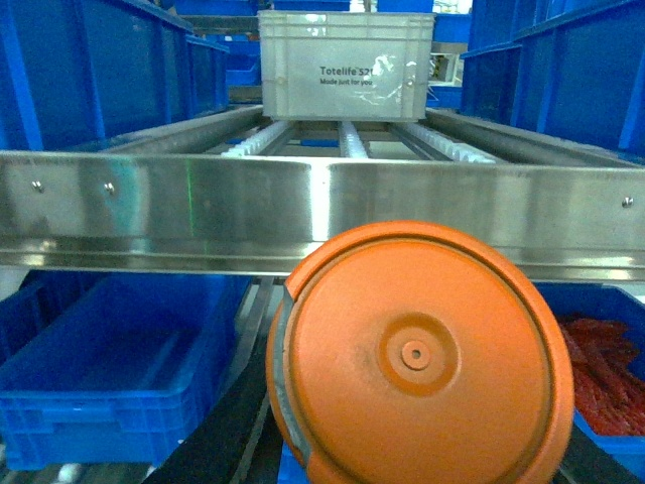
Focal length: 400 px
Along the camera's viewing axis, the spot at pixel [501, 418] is 6.3 cm out.
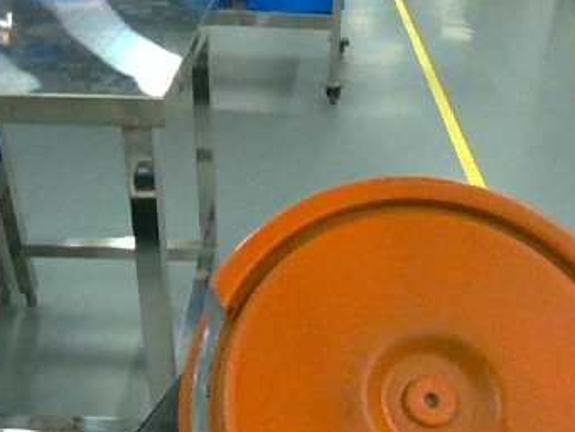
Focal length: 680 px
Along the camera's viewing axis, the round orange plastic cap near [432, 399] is 6.7 cm out.
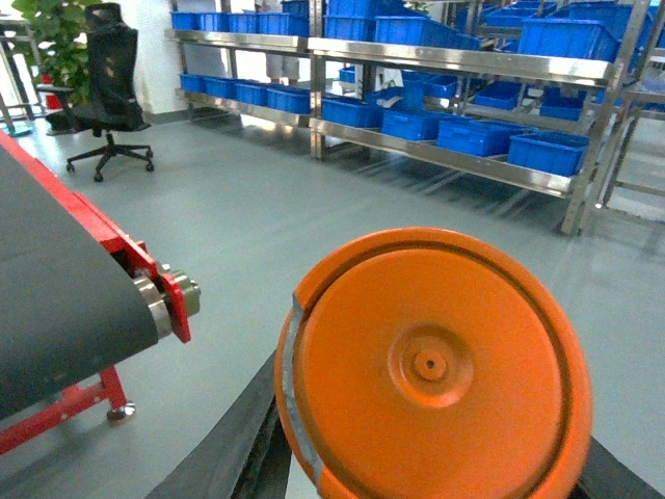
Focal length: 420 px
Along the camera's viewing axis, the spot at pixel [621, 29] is 206.3 cm out.
